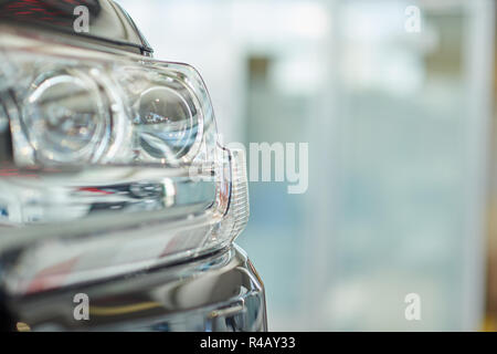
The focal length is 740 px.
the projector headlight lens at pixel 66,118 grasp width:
75mm
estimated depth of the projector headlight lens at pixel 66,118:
610mm
